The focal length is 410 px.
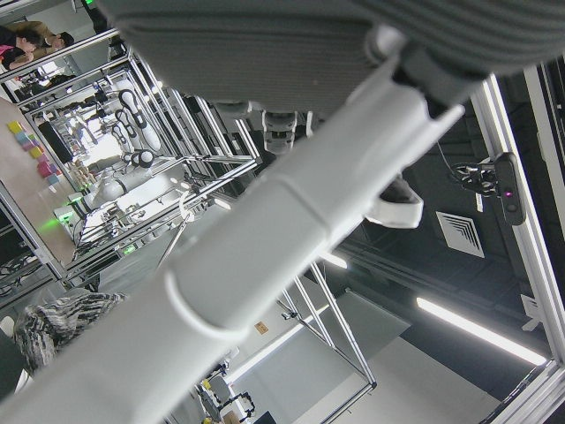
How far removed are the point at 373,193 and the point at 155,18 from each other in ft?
0.167

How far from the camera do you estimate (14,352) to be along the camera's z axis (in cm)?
100.6

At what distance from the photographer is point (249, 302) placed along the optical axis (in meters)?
0.067

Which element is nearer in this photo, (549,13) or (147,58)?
(549,13)

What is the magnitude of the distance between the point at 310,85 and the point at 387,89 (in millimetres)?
21

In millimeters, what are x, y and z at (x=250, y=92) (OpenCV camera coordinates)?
(-8, -27, 92)

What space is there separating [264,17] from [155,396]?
66 millimetres

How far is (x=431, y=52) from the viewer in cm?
6.7

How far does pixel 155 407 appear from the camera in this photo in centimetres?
6.5

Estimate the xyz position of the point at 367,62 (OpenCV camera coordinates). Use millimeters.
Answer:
(17, -29, 81)

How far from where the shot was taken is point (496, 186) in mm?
651

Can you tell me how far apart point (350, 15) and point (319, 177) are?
0.030 m

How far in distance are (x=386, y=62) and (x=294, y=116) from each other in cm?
7.4

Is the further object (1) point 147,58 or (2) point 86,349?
(1) point 147,58

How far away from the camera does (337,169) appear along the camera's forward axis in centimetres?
6.9

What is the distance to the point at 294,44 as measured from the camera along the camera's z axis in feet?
0.254

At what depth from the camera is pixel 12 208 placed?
1871mm

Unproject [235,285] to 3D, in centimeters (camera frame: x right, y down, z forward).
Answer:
(-0.8, 1.2, 6.6)

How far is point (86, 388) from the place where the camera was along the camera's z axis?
0.203 ft

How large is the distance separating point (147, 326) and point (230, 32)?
0.054m

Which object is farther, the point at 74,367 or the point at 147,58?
the point at 147,58
